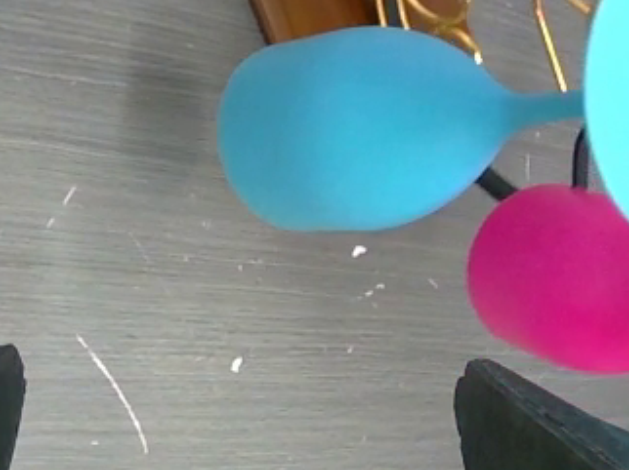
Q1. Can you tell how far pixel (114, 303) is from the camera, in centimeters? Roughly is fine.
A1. 41 cm

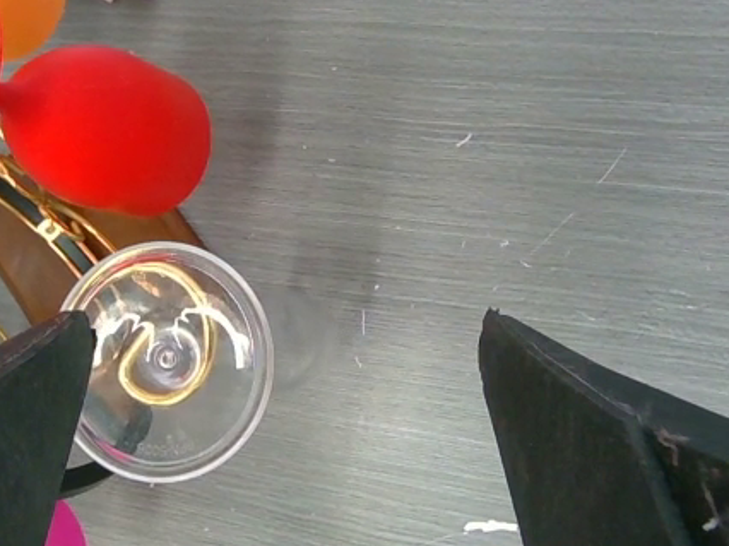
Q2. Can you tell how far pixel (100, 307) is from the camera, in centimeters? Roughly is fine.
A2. 20 cm

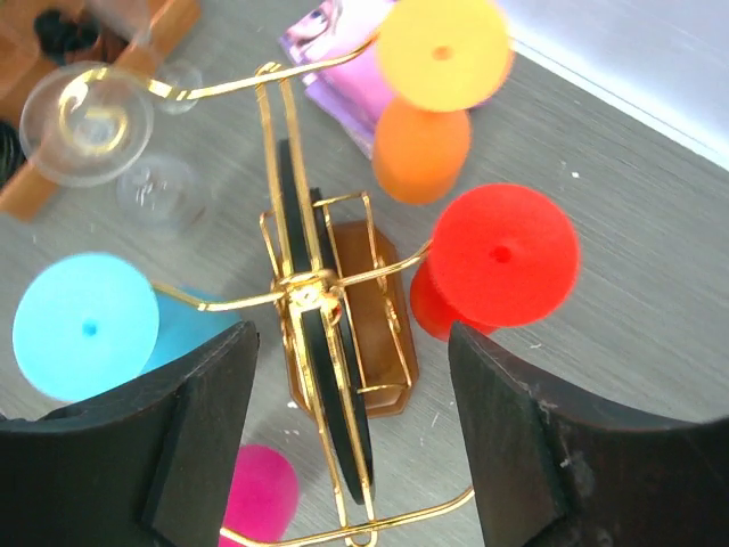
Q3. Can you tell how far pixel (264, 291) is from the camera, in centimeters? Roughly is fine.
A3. 51 cm

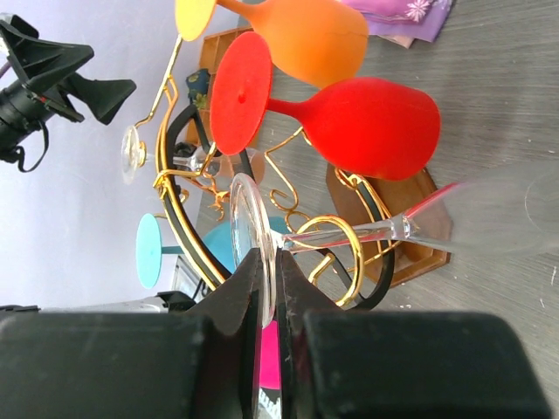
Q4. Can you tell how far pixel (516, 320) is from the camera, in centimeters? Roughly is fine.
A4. 32 cm

